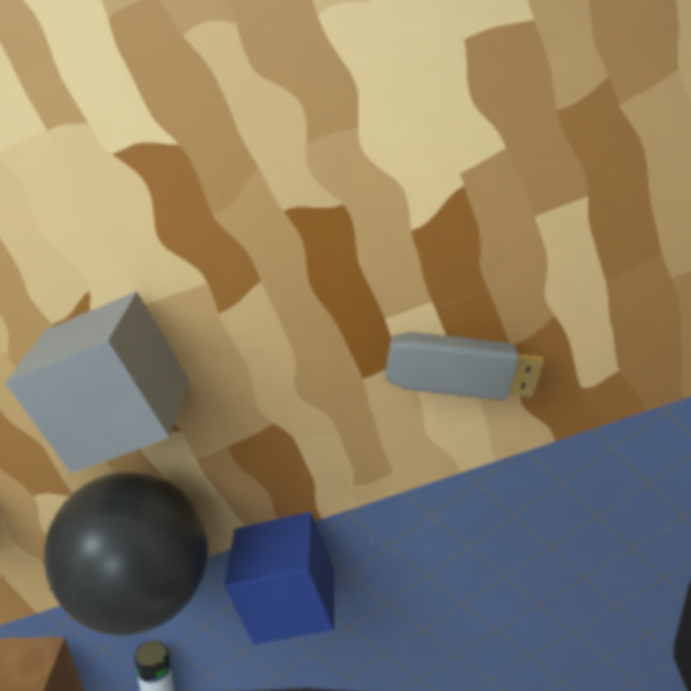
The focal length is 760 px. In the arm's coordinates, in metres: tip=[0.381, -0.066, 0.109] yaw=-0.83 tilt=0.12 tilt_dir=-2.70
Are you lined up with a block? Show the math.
Block: pixel (101, 383)
Going straight down, the gripper lands at: (324, 242)
Gap right in the image ≈ -0.065 m
Gap up in the image ≈ -0.031 m
Image right, in the arm's axes = (cos(yaw), sin(yaw)) = (cos(-0.83), sin(-0.83)) = (0.675, -0.738)
Image up, in the arm's axes = (-sin(yaw), cos(yaw)) = (0.738, 0.675)
Move = gap right * image right + gap up * image up = -0.065 * (0.675, -0.738) + (-0.031) * (0.738, 0.675) = (-0.067, 0.027) m
Target = tip + move = (0.381, -0.066) + (-0.067, 0.027) = (0.314, -0.039) m
Distance to move = sqrt((-0.067)^2 + 0.027^2) = 0.072 m
Lined up (within 0.02 m)? 0.072 >= 0.02, so no
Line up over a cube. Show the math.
Cube: pixel (282, 579)
Going straight down, the gripper lands at: (324, 242)
Gap right in the image ≈ -0.013 m
Gap up in the image ≈ -0.112 m
Image right, in the arm's axes = (cos(yaw), sin(yaw)) = (cos(-0.83), sin(-0.83)) = (0.675, -0.738)
Image up, in the arm's axes = (-sin(yaw), cos(yaw)) = (0.738, 0.675)
Move = gap right * image right + gap up * image up = -0.013 * (0.675, -0.738) + (-0.112) * (0.738, 0.675) = (-0.091, -0.066) m
Target = tip + move = (0.381, -0.066) + (-0.091, -0.066) = (0.290, -0.132) m
Distance to move = sqrt((-0.091)^2 + (-0.066)^2) = 0.112 m
Lined up to begin with (within 0.02 m)? 0.112 >= 0.02, so no
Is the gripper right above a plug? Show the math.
Plug: pixel (460, 366)
Going straight down, the gripper lands at: (324, 242)
Gap right in the image ≈ 0.044 m
Gap up in the image ≈ -0.038 m
Image right, in the arm's axes = (cos(yaw), sin(yaw)) = (cos(-0.83), sin(-0.83)) = (0.675, -0.738)
Image up, in the arm's axes = (-sin(yaw), cos(yaw)) = (0.738, 0.675)
Move = gap right * image right + gap up * image up = 0.044 * (0.675, -0.738) + (-0.038) * (0.738, 0.675) = (0.002, -0.058) m
Target = tip + move = (0.381, -0.066) + (0.002, -0.058) = (0.383, -0.124) m
Distance to move = sqrt(0.002^2 + (-0.058)^2) = 0.058 m
Lined up (within 0.02 m)? 0.058 >= 0.02, so no
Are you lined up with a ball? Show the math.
Ball: pixel (125, 554)
Going straight down, the gripper lands at: (324, 242)
Gap right in the image ≈ -0.061 m
Gap up in the image ≈ -0.086 m
Image right, in the arm's axes = (cos(yaw), sin(yaw)) = (cos(-0.83), sin(-0.83)) = (0.675, -0.738)
Image up, in the arm's axes = (-sin(yaw), cos(yaw)) = (0.738, 0.675)
Move = gap right * image right + gap up * image up = -0.061 * (0.675, -0.738) + (-0.086) * (0.738, 0.675) = (-0.105, -0.013) m
Target = tip + move = (0.381, -0.066) + (-0.105, -0.013) = (0.276, -0.079) m
Distance to move = sqrt((-0.105)^2 + (-0.013)^2) = 0.106 m
Lined up (within 0.02 m)? 0.106 >= 0.02, so no
